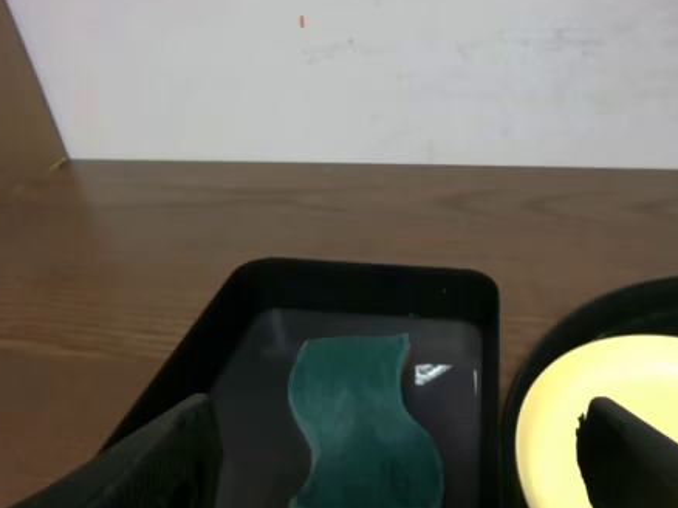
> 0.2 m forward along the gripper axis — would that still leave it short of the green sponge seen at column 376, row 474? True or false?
false
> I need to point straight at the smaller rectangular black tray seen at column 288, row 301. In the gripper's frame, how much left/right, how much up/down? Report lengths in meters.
left by 0.084 / down by 0.134
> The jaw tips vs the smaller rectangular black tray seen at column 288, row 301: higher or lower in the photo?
lower
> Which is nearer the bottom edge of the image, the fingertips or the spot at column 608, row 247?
the fingertips
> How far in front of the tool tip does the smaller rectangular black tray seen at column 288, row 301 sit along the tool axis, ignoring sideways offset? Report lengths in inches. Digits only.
10.0
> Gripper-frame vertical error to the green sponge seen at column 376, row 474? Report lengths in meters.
down by 0.125
